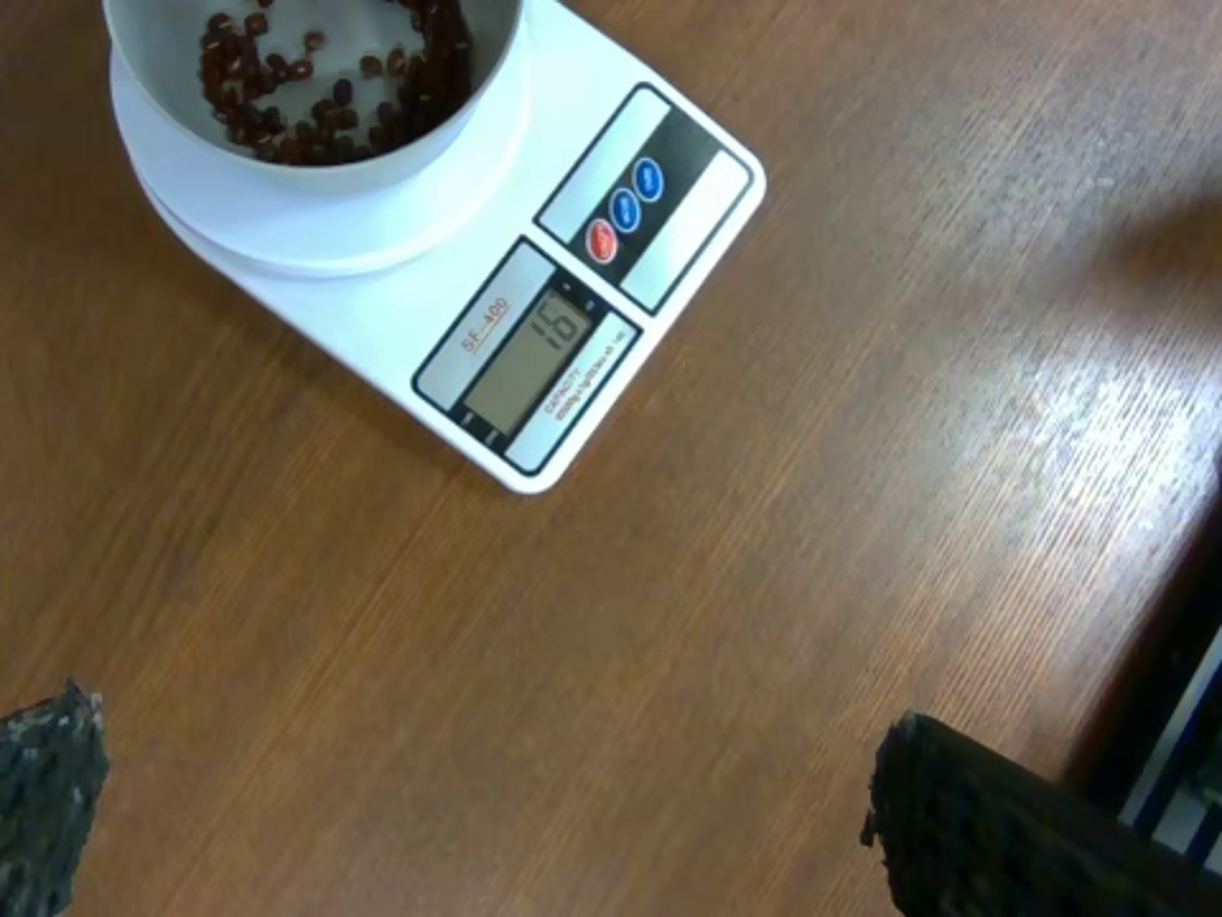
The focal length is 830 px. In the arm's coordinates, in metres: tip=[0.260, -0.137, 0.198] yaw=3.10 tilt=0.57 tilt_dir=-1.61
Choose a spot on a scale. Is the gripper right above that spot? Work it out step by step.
Scale: pixel (492, 281)
Where the gripper would land: (499, 616)
Error right in the image ≈ -0.004 m
Error up in the image ≈ 0.118 m
Image right, in the arm's axes = (cos(yaw), sin(yaw)) = (cos(3.10), sin(3.10)) = (-0.999, 0.042)
Image up, in the arm's axes = (-sin(yaw), cos(yaw)) = (-0.042, -0.999)
Move = error right * image right + error up * image up = -0.004 * (-0.999, 0.042) + 0.118 * (-0.042, -0.999) = (-0.001, -0.118) m
Target = tip + move = (0.260, -0.137) + (-0.001, -0.118) = (0.259, -0.255) m
Length of the move = sqrt((-0.001)^2 + (-0.118)^2) = 0.118 m
Lined up (within 0.02 m)? 0.118 >= 0.02, so no
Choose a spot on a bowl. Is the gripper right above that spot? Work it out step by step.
Bowl: pixel (164, 52)
Where the gripper would land: (499, 616)
Error right in the image ≈ -0.105 m
Error up in the image ≈ 0.175 m
Image right, in the arm's axes = (cos(yaw), sin(yaw)) = (cos(3.10), sin(3.10)) = (-0.999, 0.042)
Image up, in the arm's axes = (-sin(yaw), cos(yaw)) = (-0.042, -0.999)
Move = error right * image right + error up * image up = -0.105 * (-0.999, 0.042) + 0.175 * (-0.042, -0.999) = (0.098, -0.179) m
Target = tip + move = (0.260, -0.137) + (0.098, -0.179) = (0.358, -0.316) m
Length of the move = sqrt(0.098^2 + (-0.179)^2) = 0.204 m
Lined up (within 0.02 m)? 0.204 >= 0.02, so no
